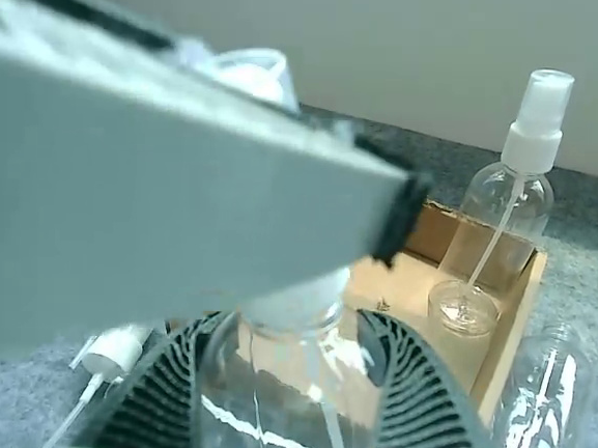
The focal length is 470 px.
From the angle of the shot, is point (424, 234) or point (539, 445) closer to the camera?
point (539, 445)

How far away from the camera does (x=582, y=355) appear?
260mm

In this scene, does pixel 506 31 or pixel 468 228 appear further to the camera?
pixel 506 31

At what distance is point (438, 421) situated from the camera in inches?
3.12

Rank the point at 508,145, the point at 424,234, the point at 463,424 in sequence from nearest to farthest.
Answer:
the point at 463,424
the point at 508,145
the point at 424,234

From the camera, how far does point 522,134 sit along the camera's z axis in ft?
0.673

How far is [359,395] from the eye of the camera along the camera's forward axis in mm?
97

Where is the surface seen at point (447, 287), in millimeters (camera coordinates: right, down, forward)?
(91, 39, 282)

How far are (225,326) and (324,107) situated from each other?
0.400 metres

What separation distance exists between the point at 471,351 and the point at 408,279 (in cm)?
5.9

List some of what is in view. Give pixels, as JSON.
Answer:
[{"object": "clear upright bottle", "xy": [272, 393]}]

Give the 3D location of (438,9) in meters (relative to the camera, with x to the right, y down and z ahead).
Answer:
(0.116, -0.178, 0.388)

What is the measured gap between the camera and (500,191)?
22.4 centimetres

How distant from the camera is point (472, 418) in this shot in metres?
0.081

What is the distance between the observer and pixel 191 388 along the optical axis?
3.61 inches

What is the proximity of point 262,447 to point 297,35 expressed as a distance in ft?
1.368

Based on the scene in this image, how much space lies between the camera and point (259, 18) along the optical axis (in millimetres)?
452

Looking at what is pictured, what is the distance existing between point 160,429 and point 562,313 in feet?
0.901
